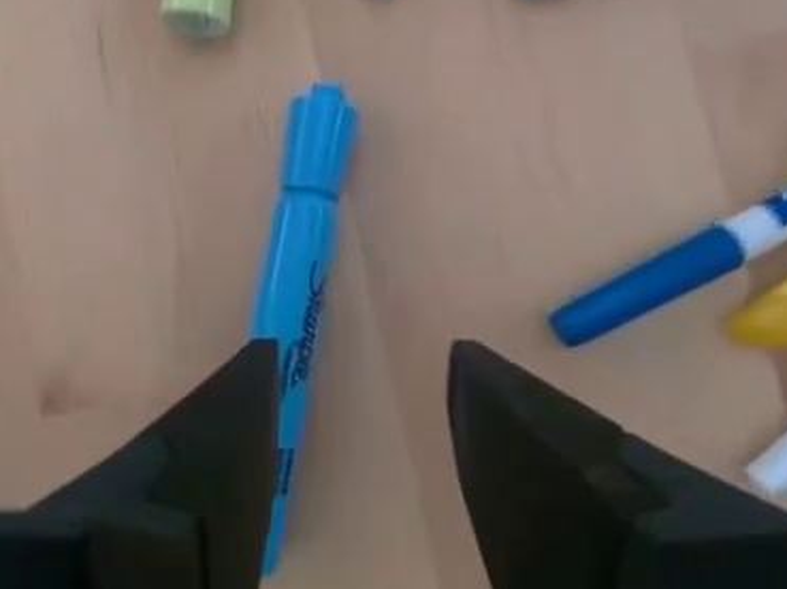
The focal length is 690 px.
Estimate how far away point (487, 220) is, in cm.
17.9
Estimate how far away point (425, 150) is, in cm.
18.2
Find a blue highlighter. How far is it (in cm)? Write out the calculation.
Pixel: (303, 269)
Edge pixels: (252, 321), (315, 332)
Size in pixels = √((315 - 252)² + (332 - 321)²) = 64 px
True size ≈ 1.6 cm
Distance = focal length × true size / size in pixels = 690 × 1.6 / 64 = 17.2 cm
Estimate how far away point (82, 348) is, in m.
0.19
